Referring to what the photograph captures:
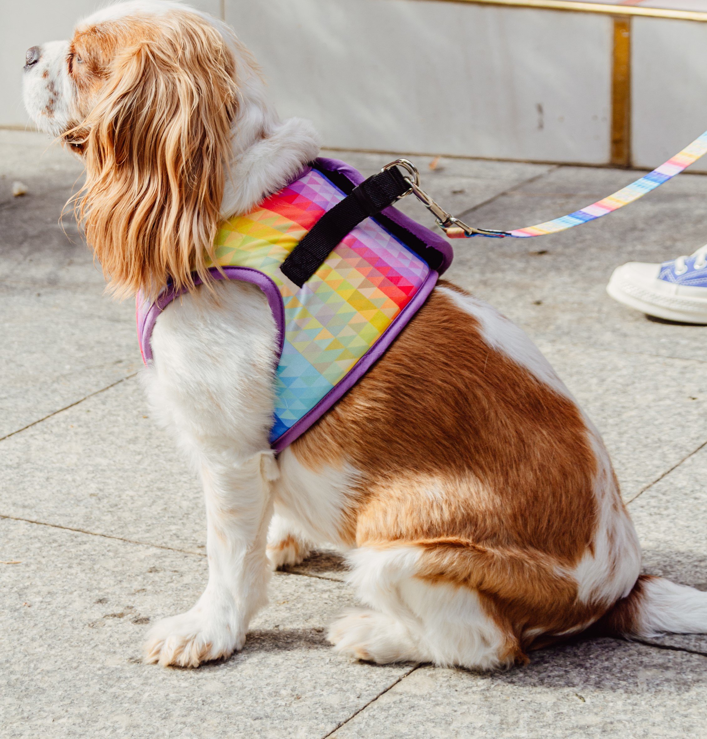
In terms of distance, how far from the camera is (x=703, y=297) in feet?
16.4

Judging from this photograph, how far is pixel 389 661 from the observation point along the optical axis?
2828mm

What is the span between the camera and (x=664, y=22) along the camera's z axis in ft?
24.4

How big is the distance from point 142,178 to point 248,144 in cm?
31

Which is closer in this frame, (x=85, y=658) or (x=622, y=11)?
(x=85, y=658)

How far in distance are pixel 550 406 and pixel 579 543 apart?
0.38 m

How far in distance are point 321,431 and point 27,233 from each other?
4.79 metres

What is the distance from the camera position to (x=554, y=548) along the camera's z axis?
2668 mm

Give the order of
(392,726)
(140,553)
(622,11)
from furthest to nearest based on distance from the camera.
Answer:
(622,11) > (140,553) > (392,726)

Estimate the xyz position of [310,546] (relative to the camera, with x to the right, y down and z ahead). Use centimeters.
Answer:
(-15, 62, 346)

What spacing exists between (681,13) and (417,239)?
18.2 ft

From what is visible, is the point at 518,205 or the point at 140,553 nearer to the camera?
the point at 140,553

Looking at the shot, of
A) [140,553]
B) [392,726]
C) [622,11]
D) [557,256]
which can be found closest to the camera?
[392,726]

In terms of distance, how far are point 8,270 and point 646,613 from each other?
470cm

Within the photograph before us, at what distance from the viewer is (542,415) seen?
2705mm

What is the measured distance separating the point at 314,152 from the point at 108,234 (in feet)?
2.10

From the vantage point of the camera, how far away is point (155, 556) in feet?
11.2

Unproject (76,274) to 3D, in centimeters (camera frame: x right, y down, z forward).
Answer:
(-174, -60, 618)

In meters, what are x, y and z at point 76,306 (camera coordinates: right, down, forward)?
(-1.60, -0.37, 5.71)

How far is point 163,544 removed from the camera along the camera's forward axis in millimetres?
3498

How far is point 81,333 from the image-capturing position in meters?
5.35

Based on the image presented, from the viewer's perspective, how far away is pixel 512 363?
2721 mm

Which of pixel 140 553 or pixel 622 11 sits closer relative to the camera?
pixel 140 553
